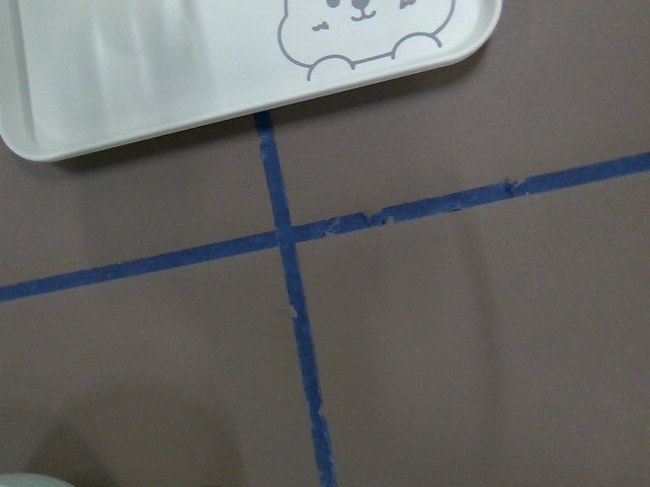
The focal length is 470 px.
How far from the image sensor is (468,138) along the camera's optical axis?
0.266m

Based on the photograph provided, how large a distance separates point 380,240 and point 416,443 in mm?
116

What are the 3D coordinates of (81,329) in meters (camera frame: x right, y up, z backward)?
(-0.154, -0.055, -0.295)

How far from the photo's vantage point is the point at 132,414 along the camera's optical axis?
287 mm

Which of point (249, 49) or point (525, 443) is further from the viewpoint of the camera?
point (249, 49)

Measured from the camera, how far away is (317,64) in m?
0.278

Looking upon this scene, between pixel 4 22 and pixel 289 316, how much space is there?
0.879ft

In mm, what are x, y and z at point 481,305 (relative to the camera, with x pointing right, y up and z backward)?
(86, -36, -261)

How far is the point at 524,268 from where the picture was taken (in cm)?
25.8

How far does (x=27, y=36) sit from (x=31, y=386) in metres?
0.228

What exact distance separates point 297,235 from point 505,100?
0.462ft

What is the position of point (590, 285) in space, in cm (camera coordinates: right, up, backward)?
(14.3, -2.4, -25.3)

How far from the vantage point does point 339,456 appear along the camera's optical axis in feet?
0.880

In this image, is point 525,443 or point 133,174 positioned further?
point 133,174

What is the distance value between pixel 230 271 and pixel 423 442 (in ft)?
0.485

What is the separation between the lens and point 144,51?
29.5 cm

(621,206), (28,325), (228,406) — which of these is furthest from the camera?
(28,325)

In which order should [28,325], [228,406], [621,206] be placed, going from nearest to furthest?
[621,206] < [228,406] < [28,325]

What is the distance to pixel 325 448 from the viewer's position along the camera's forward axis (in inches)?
10.61

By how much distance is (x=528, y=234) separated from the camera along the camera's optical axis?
25.9cm

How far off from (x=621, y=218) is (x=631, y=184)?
1.9 cm

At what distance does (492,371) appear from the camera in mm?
259
